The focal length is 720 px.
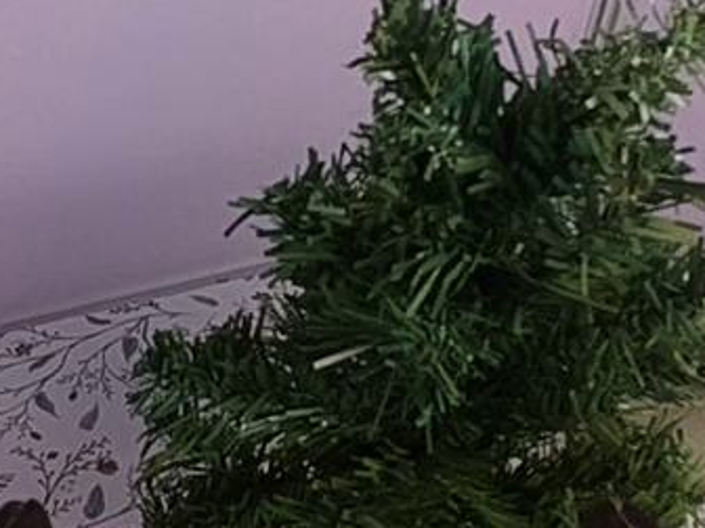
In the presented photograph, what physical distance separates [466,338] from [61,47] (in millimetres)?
442

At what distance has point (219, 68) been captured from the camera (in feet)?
1.983

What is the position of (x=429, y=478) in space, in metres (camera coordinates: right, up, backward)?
(0.025, -0.069, -0.222)

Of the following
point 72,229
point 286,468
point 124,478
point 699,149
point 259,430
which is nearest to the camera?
point 259,430

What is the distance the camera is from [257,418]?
0.235 metres

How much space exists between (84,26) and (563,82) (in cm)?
43.0

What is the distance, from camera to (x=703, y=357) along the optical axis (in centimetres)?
20.3

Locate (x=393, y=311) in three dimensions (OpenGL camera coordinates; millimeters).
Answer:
(11, -12, -185)

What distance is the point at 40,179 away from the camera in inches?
21.87

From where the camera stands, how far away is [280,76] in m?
0.650

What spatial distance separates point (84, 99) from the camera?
54.1 centimetres

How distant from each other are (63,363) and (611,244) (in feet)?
1.665

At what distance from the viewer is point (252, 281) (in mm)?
724

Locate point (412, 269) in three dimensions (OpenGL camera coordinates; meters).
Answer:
(0.015, -0.001, -0.182)

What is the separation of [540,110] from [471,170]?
2.6 cm

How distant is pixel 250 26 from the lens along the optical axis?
599mm

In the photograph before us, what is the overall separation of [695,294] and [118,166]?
0.515 meters

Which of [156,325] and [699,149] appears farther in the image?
[699,149]

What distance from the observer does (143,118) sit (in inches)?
23.07

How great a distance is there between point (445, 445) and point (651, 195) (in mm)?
113

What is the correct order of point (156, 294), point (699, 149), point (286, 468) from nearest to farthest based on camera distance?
point (286, 468)
point (156, 294)
point (699, 149)

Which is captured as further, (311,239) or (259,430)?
(259,430)

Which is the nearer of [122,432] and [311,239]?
[311,239]
